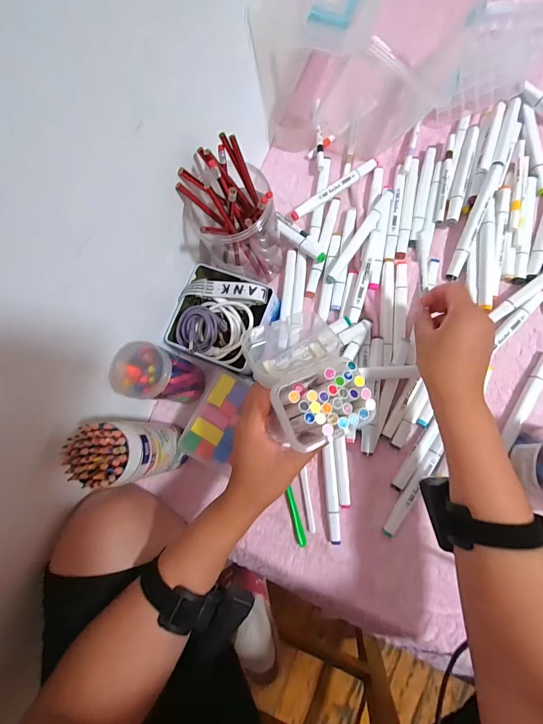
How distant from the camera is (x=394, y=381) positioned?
17.12 inches

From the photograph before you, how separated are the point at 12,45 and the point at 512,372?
22.66 inches

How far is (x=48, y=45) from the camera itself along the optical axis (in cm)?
25.5

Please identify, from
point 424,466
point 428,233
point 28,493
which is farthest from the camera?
point 428,233

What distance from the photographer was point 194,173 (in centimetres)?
38.9

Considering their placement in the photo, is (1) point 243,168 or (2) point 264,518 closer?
(1) point 243,168

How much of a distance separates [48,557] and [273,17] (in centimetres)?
68.9

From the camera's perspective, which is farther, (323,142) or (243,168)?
(323,142)

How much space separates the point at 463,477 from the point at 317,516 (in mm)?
194

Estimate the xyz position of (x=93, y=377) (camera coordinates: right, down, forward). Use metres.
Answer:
(-0.190, 0.017, 0.366)

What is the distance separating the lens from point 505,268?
1.471ft

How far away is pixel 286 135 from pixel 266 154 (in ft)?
0.156

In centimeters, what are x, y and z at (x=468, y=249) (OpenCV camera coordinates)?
(26.0, -14.8, 45.1)

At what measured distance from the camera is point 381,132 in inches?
20.40

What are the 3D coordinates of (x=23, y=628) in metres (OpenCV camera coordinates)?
(-0.257, 0.276, 0.355)

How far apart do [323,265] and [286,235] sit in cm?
7.0

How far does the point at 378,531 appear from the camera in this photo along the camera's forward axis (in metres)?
0.423

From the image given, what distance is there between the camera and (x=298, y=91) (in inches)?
21.37

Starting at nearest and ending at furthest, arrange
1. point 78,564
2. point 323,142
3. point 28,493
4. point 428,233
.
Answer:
point 28,493
point 78,564
point 428,233
point 323,142

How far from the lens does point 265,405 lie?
0.328 m

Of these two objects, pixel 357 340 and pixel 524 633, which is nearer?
pixel 524 633

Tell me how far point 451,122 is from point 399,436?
0.465 m

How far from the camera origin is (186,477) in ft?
1.564
